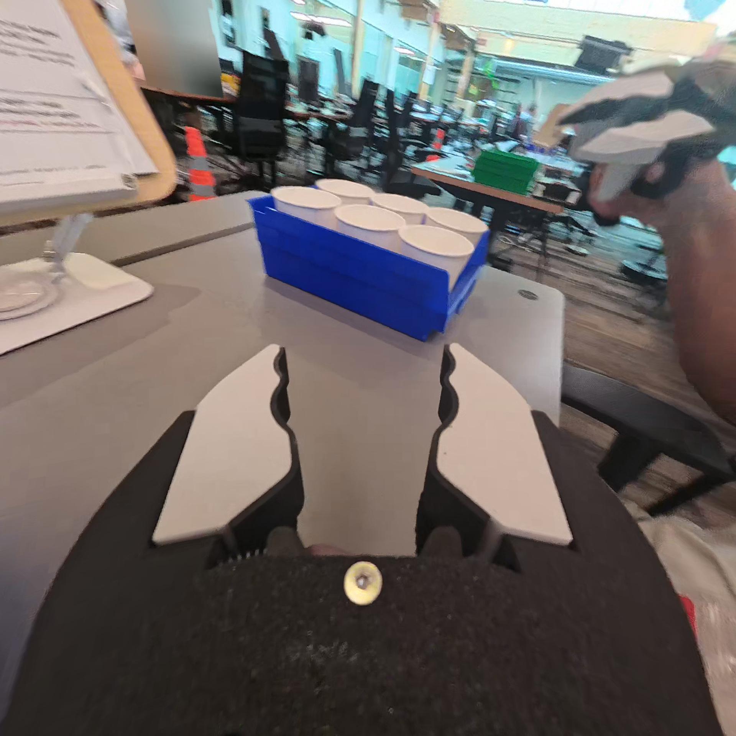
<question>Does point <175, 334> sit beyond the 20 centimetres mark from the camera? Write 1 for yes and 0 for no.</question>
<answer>1</answer>
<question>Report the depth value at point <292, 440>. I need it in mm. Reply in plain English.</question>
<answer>In camera coordinates, point <292, 440> has a depth of 79 millimetres.</answer>
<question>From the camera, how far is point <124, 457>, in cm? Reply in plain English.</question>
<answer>The camera is separated from point <124, 457> by 22.9 centimetres.</answer>
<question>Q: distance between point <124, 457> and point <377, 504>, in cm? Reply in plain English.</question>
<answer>The distance from point <124, 457> to point <377, 504> is 19.1 centimetres.</answer>
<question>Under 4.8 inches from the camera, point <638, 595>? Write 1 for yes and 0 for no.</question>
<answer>1</answer>
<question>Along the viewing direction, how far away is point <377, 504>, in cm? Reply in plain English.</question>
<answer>The range from the camera to point <377, 504> is 23.2 centimetres.</answer>
